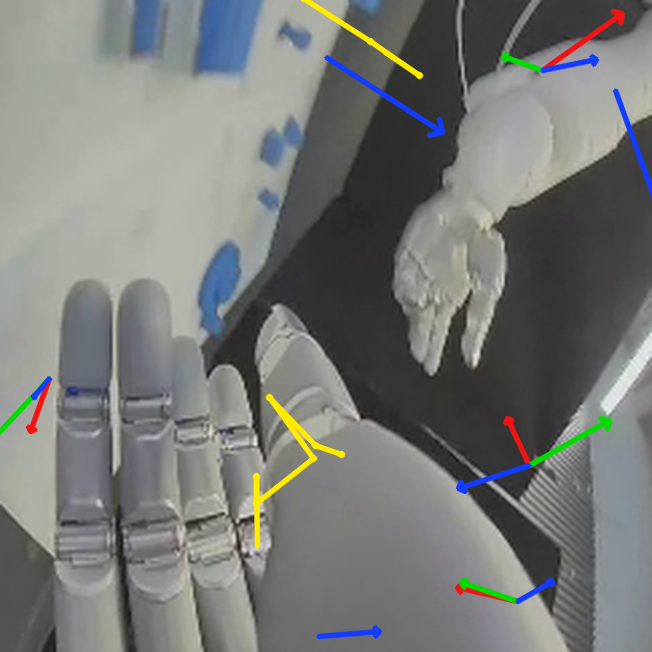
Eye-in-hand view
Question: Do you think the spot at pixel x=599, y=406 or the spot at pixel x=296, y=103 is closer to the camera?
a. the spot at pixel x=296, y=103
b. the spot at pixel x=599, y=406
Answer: a. the spot at pixel x=296, y=103

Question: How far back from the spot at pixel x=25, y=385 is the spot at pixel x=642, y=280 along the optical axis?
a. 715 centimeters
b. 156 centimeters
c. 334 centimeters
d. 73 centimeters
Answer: d. 73 centimeters

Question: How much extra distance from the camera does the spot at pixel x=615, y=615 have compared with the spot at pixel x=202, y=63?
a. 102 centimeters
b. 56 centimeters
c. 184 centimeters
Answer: a. 102 centimeters

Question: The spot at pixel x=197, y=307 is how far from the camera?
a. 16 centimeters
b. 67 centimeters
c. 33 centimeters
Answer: c. 33 centimeters

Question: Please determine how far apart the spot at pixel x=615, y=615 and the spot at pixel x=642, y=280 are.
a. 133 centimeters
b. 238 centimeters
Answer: a. 133 centimeters

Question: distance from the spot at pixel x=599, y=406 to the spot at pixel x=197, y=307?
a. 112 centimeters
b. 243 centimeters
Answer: b. 243 centimeters

